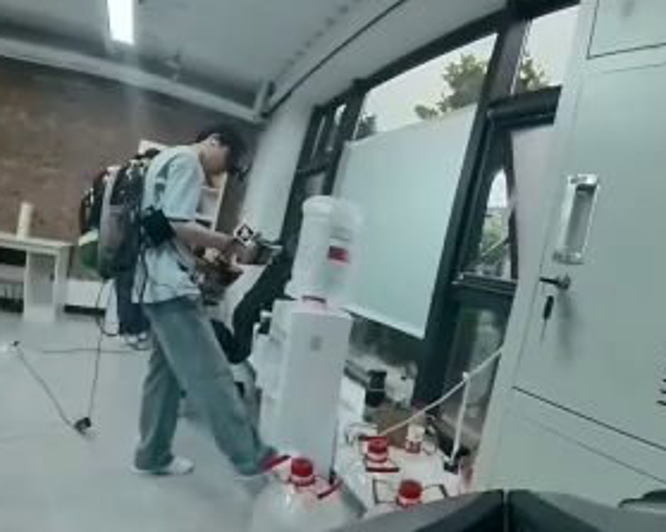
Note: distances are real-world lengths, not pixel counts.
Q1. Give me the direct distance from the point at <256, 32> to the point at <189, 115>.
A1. 1.50 m

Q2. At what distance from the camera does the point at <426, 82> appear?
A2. 2.42 m

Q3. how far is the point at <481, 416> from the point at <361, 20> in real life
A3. 2.84 m

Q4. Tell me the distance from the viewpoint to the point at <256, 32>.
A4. 3.45 m

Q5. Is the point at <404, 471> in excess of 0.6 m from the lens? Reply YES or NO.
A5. YES

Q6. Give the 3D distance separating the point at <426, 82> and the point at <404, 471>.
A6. 2.41 m

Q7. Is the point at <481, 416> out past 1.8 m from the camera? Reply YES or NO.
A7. NO

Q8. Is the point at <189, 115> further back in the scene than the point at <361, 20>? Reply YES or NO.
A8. YES

